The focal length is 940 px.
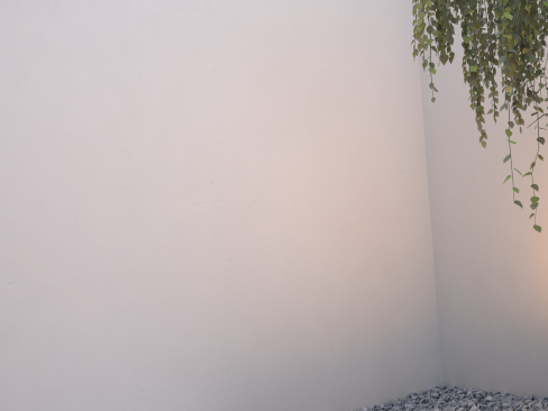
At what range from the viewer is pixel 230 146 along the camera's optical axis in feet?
15.4

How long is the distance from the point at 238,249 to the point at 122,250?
546 millimetres

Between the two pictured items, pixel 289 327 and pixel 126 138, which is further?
pixel 289 327

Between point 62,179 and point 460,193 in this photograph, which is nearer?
point 62,179

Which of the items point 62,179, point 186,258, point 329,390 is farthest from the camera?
point 329,390

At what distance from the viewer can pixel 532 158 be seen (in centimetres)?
466

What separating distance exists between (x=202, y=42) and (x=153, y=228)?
2.91 ft

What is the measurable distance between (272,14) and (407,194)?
121 centimetres

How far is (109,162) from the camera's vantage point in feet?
14.3

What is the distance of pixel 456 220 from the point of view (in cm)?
516

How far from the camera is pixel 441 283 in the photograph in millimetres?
5292

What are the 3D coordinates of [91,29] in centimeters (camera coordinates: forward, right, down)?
(436, -73, -73)

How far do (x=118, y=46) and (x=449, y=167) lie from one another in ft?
5.95

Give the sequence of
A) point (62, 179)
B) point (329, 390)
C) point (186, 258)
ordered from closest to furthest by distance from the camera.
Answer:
point (62, 179) < point (186, 258) < point (329, 390)

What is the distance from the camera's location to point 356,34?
201 inches

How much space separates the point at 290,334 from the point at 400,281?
74 cm

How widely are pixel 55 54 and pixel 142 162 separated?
552mm

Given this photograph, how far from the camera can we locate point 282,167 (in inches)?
190

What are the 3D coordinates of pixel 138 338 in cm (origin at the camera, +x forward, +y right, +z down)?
(440, -54, 58)

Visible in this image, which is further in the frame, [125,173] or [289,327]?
[289,327]

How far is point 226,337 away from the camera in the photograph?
15.2 feet

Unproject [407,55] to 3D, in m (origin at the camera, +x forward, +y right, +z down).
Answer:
(5.29, 0.71, -0.83)

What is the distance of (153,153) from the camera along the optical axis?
4474 millimetres
